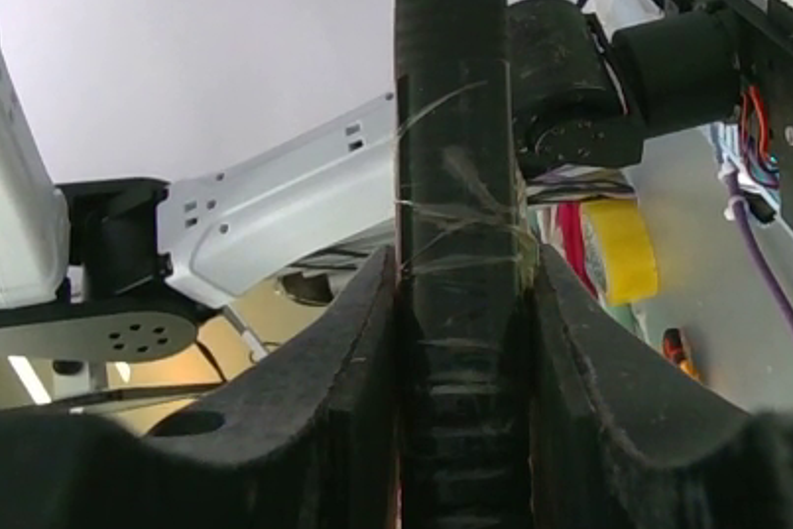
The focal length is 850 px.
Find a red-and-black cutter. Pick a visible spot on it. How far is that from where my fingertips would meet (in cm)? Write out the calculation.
Where the fingertips would meet: pixel (467, 264), depth ≈ 14.9 cm
Red-and-black cutter: pixel (451, 71), depth ≈ 11.8 cm
Ahead = object depth − fingertip depth = 11.8 − 14.9 = -3.1 cm
Right of the fingertips ≈ -0.2 cm
Down from the fingertips ≈ -3.0 cm
Total distance = √(ahead² + right² + down²) = √((-3.1)² + (-0.2)² + (-3.0)²) = 4.3 cm
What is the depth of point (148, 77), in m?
0.745
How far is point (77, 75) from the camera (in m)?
0.733
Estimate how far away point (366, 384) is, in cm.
8.9
